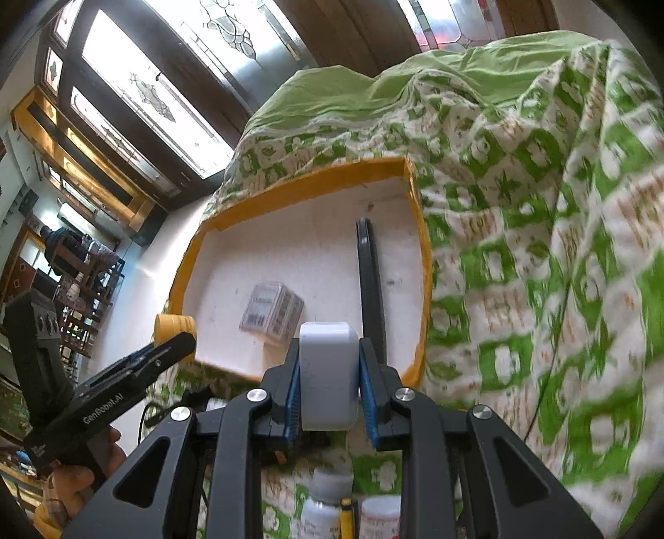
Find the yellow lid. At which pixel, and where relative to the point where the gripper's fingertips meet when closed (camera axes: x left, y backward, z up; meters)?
(174, 326), offset (0.127, -0.046, -0.001)

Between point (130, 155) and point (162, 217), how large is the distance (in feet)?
2.841

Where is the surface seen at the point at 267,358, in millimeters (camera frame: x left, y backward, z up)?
(60, -226, -74)

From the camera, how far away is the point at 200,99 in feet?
3.403

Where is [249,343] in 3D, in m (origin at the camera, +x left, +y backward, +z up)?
(0.083, -0.244, -0.066)

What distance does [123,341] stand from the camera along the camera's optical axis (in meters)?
1.638

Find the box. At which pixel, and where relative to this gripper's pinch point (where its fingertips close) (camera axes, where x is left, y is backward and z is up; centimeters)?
(272, 311), offset (4.9, -7.4, 1.0)

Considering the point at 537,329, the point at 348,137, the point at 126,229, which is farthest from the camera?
the point at 126,229

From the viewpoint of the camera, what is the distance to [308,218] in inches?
10.87

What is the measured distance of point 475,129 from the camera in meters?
0.169

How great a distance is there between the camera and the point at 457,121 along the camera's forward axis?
7.43 inches

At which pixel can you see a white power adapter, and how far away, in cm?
[327,368], 10.1 cm

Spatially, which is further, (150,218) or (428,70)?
(150,218)

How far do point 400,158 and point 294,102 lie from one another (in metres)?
0.265

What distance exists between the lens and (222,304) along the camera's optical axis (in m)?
0.292

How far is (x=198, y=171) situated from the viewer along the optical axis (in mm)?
1669

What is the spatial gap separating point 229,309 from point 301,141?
0.808 feet

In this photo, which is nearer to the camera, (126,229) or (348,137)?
(348,137)

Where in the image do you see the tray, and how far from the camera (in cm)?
(399,238), 21.5 cm

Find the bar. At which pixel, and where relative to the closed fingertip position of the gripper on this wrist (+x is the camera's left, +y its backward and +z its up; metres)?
(369,282), offset (-0.028, -0.068, 0.034)

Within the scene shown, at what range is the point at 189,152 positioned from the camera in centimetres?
148.7

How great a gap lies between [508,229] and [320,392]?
0.174m
